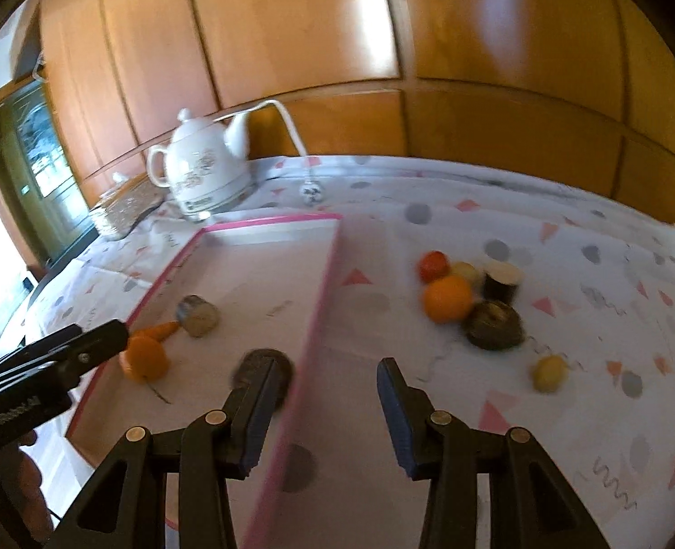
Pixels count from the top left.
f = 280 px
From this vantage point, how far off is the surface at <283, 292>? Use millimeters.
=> Around 247 mm.
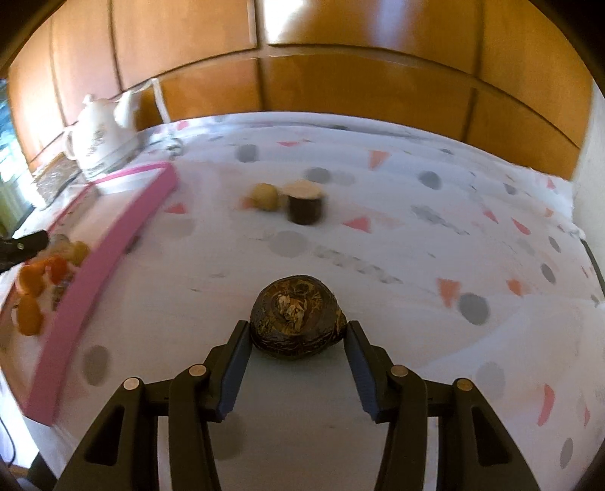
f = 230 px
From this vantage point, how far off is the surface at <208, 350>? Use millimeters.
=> Around 121 mm.
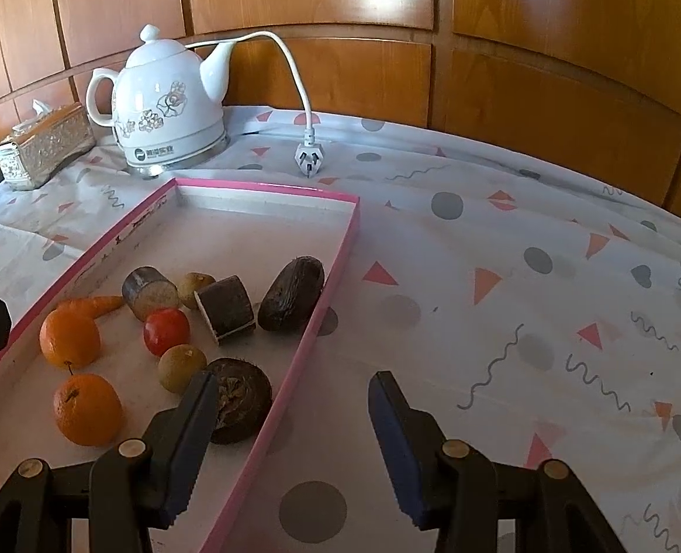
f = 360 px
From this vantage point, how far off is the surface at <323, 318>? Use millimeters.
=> Around 227 mm.
